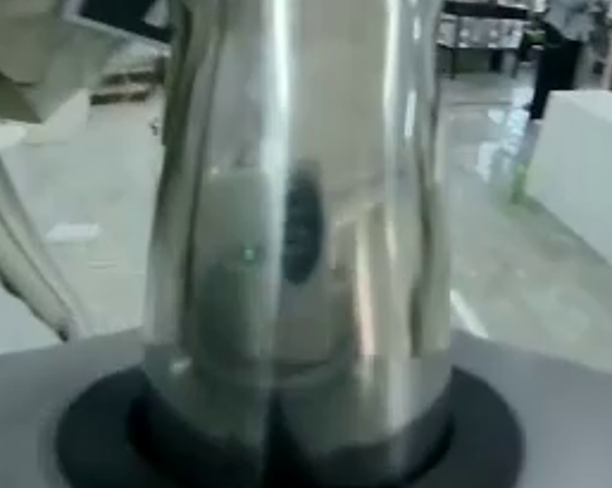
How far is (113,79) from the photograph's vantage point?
2848 millimetres

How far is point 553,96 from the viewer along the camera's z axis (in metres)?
1.378

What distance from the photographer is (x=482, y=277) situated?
1315 millimetres

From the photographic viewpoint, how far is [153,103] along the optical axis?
9.029 ft

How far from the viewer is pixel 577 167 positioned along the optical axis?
136.5 cm

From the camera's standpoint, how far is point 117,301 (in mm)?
1198

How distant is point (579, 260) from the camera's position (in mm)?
1338

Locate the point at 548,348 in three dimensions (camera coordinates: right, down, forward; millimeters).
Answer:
(757, 375, 1064)

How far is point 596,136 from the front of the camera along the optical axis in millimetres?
1222

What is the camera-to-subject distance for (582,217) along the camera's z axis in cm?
141.0
